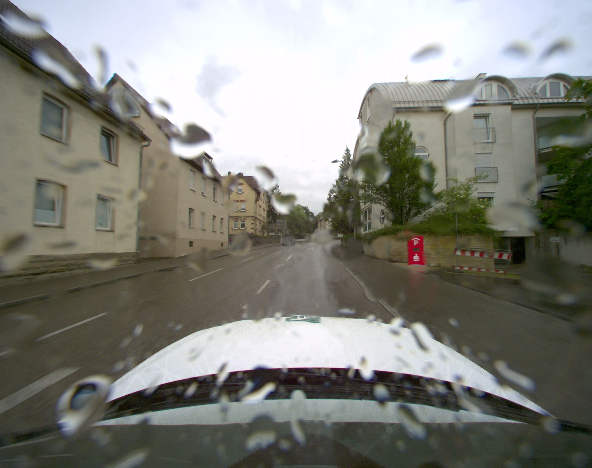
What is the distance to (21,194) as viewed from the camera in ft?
23.1

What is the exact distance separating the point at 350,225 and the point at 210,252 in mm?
17066

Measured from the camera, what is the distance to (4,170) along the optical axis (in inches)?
262

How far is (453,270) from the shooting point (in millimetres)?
9117

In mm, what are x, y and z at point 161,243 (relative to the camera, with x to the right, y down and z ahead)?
(-9513, 754, 15187)

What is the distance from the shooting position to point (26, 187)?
282 inches

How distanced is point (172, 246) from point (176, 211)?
2.42 metres

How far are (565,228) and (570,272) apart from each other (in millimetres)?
3219

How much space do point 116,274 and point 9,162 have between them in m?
4.47

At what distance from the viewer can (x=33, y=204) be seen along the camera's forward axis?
24.1 ft

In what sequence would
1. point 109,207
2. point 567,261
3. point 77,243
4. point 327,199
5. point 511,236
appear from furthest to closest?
point 327,199
point 511,236
point 567,261
point 109,207
point 77,243

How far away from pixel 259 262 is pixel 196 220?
28.0 ft

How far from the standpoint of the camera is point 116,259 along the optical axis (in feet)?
34.3

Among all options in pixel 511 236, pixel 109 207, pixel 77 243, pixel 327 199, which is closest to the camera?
pixel 77 243

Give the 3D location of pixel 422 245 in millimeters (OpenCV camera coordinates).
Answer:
(5371, 549, 9739)

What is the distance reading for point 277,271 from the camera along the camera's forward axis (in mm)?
9555

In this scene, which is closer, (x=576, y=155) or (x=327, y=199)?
(x=576, y=155)

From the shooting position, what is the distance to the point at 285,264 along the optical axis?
11642mm

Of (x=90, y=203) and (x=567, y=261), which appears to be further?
(x=567, y=261)

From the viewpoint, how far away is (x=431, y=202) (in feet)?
44.3

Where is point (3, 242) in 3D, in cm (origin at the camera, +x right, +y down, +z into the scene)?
(-884, 29, 661)

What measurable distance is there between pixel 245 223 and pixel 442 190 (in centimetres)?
3017

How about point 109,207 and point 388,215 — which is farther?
point 388,215
